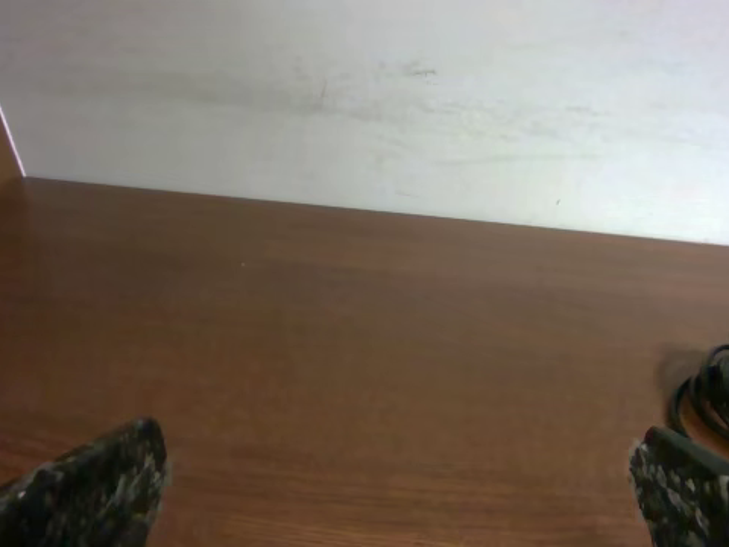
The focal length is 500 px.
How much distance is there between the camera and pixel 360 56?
0.55m

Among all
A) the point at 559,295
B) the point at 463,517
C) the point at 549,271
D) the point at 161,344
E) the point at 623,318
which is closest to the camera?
the point at 463,517

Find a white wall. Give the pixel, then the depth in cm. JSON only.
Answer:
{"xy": [441, 105], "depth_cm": 56.3}

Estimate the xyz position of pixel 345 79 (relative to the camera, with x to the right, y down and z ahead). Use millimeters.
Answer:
(-21, -222, 569)

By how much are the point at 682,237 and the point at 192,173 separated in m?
0.63

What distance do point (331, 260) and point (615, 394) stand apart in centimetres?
29.8

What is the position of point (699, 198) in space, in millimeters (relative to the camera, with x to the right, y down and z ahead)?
(404, -91, 557)

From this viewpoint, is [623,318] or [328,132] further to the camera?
[328,132]

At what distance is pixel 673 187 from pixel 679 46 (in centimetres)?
15.9

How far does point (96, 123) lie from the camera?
2.150 feet

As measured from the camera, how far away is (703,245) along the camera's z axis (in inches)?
22.44

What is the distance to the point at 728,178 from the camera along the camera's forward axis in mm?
539

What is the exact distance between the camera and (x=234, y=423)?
329mm

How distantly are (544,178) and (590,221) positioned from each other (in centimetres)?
8.3

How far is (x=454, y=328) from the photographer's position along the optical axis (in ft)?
1.38

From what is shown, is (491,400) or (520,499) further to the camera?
(491,400)

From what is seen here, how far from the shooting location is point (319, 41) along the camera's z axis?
0.56 metres

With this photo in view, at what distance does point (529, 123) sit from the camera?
0.56 m
